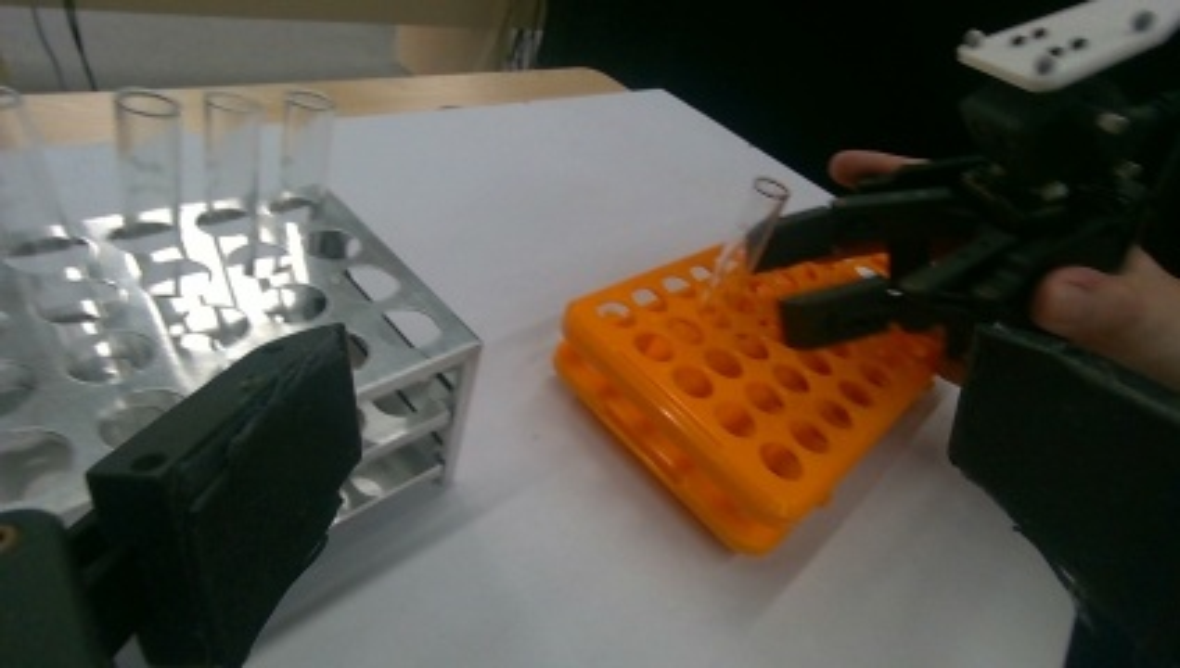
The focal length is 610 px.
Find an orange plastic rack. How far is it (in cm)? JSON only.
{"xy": [747, 418], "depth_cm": 23.7}
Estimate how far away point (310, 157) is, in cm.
20.4
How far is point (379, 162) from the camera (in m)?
0.39
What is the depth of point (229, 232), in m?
0.20
